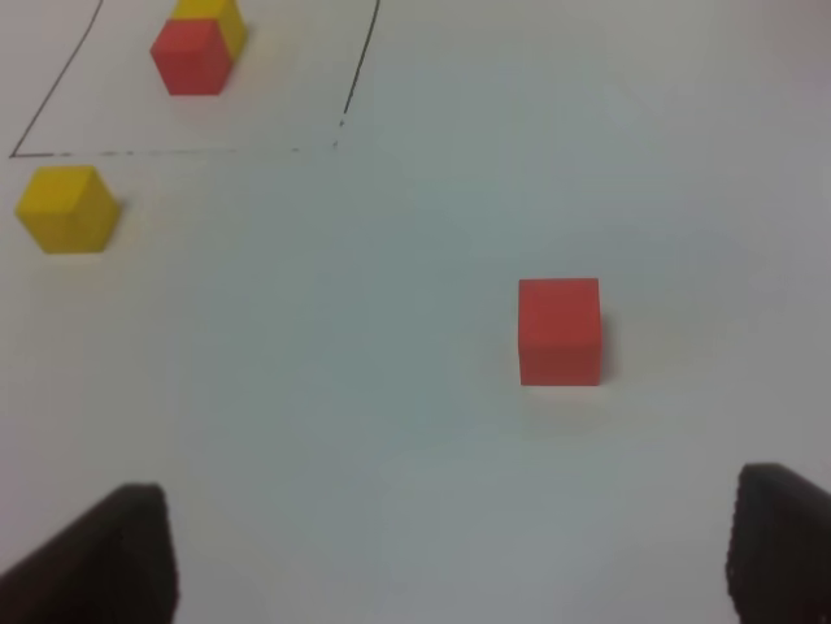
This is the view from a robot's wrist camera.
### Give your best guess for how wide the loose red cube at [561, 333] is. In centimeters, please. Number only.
4.1

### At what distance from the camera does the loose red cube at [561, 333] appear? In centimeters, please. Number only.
38.4

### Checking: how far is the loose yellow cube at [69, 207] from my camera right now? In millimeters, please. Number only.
487

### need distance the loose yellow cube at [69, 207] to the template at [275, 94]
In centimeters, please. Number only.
18.2

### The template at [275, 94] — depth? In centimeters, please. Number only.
59.7

